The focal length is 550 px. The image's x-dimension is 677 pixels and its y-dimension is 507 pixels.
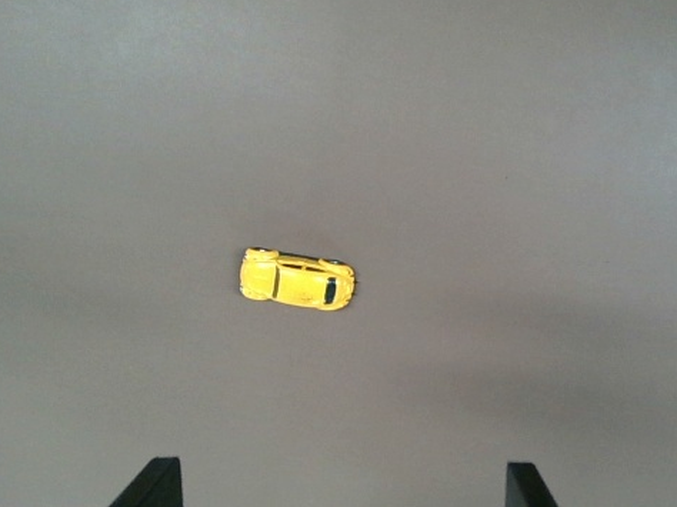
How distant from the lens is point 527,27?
478 mm

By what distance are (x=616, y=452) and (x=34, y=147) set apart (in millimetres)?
646

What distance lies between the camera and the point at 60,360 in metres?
0.576

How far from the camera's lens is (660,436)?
0.540m

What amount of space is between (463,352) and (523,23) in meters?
0.309

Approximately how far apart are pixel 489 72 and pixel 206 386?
0.409m

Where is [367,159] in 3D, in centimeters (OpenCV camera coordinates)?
(2.8, -8.7, 51.2)

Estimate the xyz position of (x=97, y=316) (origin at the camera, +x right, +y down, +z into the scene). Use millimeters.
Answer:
(-236, 63, 564)

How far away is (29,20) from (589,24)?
493 mm

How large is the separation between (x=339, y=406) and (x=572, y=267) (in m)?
0.270

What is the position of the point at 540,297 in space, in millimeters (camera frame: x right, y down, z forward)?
(197, 43, 523)

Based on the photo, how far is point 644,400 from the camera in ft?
1.751

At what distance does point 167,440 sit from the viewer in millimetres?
586

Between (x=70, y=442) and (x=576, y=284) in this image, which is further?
(x=70, y=442)

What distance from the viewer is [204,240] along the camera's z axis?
540 mm

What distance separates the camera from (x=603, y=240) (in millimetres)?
507

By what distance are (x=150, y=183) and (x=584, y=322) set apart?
438 mm

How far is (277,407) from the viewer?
0.568 m

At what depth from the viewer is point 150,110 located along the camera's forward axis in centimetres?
52.0

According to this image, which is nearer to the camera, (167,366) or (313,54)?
(313,54)
